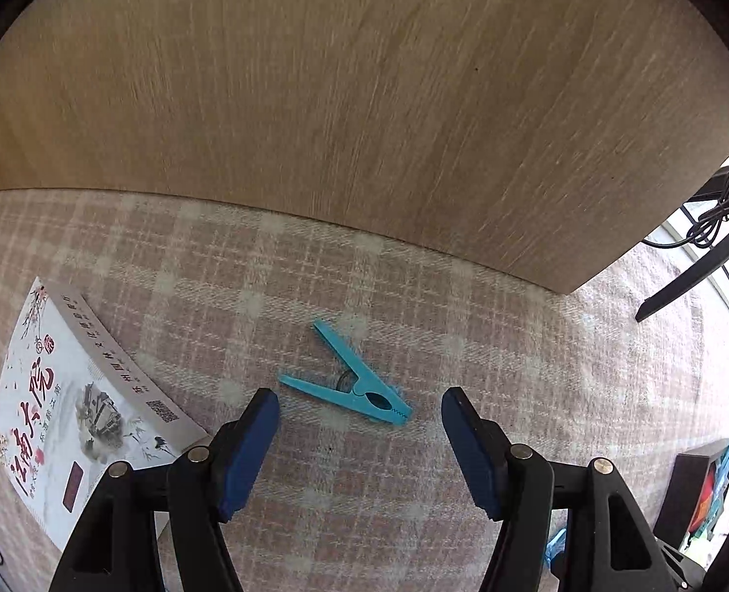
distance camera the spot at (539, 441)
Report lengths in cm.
Looks like 11.4 cm.
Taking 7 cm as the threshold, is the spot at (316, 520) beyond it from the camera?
yes
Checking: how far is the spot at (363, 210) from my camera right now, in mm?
I'd say 116 mm.
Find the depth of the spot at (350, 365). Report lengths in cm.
Looks like 10.4 cm.
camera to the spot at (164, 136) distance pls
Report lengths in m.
0.089 m.
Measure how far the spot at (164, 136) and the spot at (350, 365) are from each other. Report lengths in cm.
Estimated: 11.8 cm.
